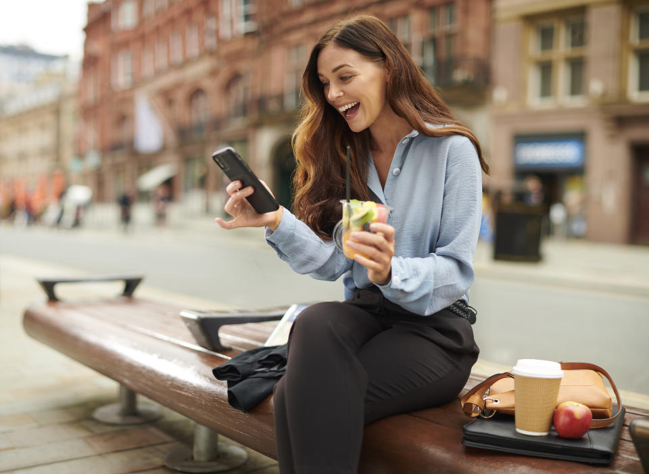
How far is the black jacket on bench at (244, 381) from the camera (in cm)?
195.4
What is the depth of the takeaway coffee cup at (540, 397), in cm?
144.1
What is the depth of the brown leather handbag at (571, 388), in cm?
157.2
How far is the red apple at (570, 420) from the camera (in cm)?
141.2
